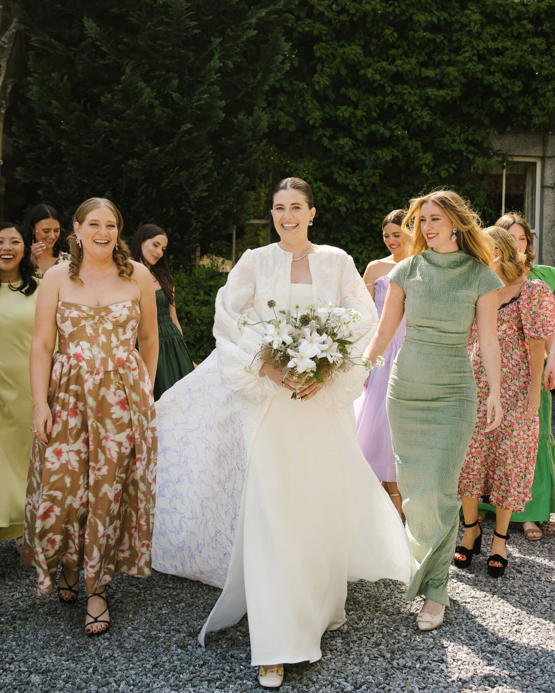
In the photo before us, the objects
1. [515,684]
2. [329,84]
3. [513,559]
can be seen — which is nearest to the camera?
[515,684]

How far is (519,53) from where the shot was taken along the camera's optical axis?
996 cm

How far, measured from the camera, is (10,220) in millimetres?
8933

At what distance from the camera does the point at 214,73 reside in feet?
25.4

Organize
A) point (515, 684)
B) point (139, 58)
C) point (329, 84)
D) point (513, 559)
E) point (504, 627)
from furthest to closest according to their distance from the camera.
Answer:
point (329, 84)
point (139, 58)
point (513, 559)
point (504, 627)
point (515, 684)

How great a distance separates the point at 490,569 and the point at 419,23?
8295 millimetres

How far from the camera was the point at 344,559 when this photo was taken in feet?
11.1

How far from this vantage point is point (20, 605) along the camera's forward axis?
377 centimetres

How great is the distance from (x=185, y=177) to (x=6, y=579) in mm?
5010

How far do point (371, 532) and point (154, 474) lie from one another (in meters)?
1.25

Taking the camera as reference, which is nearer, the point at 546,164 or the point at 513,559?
the point at 513,559

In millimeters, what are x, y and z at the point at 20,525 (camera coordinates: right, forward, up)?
(-1646, 4401, -1147)

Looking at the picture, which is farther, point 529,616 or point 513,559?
point 513,559

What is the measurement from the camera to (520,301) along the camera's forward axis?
4.44 m

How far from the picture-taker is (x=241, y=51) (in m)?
8.58

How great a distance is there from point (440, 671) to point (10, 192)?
7.94 m

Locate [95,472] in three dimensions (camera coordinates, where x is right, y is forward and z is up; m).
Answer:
(-0.92, 3.46, -0.64)

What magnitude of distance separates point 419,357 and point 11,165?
22.9 ft

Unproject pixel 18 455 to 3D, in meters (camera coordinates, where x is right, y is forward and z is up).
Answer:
(-1.66, 4.41, -0.70)

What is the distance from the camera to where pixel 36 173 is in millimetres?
7993

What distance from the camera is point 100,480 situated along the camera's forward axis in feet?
11.4

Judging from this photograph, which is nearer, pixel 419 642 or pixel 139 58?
pixel 419 642

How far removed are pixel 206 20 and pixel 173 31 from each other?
0.82 m
